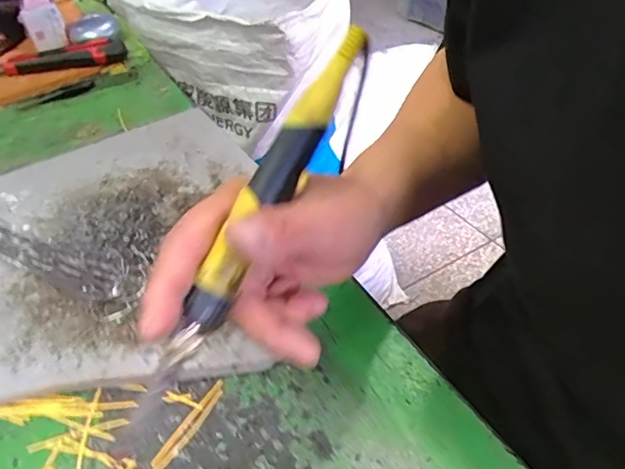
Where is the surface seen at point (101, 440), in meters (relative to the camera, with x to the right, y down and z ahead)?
(-0.107, 0.104, 0.254)

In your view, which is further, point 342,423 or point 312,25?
point 312,25

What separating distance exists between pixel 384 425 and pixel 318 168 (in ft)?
1.92

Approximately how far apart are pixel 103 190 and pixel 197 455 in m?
0.23

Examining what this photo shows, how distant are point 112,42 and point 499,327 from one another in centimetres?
52.7

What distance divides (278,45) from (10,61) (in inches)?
13.59

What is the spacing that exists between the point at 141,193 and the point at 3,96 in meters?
0.33

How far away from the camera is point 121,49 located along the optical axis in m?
0.58

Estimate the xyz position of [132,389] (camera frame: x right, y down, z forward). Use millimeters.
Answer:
(-98, 84, 274)

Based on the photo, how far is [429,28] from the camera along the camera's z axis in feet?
7.79

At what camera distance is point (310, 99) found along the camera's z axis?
210 millimetres

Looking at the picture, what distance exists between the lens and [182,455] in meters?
0.24

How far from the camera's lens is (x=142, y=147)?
17.17 inches

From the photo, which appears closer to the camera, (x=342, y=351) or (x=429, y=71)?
(x=342, y=351)

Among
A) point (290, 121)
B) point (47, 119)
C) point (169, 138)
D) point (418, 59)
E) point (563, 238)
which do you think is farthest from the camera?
point (418, 59)

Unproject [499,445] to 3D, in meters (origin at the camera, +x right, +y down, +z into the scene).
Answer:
(0.087, 0.098, 0.234)

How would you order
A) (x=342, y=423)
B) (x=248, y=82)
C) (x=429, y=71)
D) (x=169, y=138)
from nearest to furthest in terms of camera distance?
(x=342, y=423)
(x=429, y=71)
(x=169, y=138)
(x=248, y=82)

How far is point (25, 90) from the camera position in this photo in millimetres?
571

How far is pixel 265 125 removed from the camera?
0.63 m

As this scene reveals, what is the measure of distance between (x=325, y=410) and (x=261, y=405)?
3.4 centimetres

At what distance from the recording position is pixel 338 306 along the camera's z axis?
0.30 metres

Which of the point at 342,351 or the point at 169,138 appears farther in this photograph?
the point at 169,138

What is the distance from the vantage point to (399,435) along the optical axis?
0.24 meters
